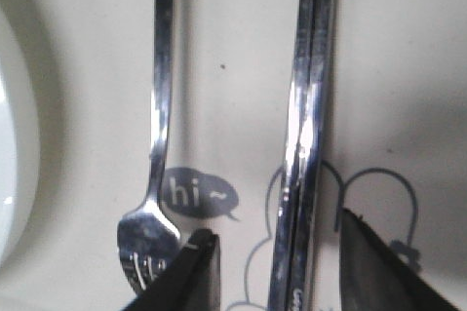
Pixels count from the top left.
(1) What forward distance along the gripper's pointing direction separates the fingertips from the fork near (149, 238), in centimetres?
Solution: 3.9 centimetres forward.
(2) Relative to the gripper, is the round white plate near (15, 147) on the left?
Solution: yes
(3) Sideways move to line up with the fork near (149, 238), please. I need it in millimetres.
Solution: I'd say 44 millimetres left.
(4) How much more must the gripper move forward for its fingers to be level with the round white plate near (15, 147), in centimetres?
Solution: Estimated 4.7 centimetres.
